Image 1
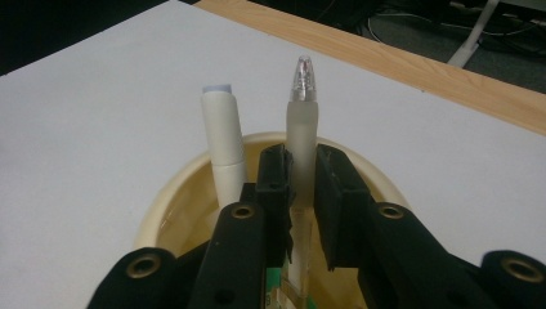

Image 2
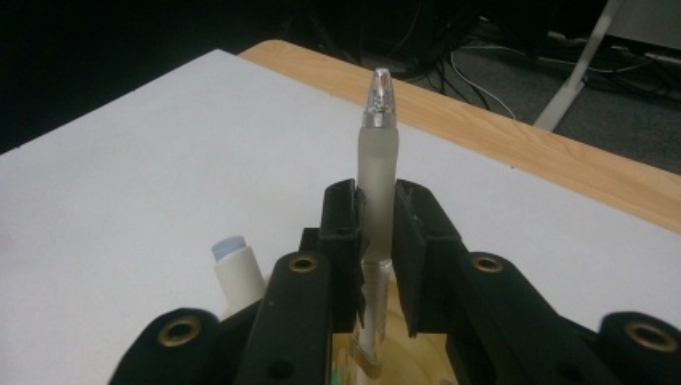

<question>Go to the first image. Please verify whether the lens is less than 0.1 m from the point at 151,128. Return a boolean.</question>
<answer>False</answer>
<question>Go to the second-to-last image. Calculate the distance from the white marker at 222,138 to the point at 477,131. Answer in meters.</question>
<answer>roughly 0.253 m</answer>
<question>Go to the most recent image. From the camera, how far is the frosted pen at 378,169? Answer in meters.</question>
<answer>0.081 m, roughly.</answer>
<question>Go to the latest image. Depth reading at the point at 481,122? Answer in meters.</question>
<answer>I'd say 0.373 m.</answer>
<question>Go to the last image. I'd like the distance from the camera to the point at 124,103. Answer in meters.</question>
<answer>Roughly 0.394 m from the viewpoint.</answer>
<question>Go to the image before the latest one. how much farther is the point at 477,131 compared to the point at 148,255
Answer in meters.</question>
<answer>The gap is 0.180 m.</answer>
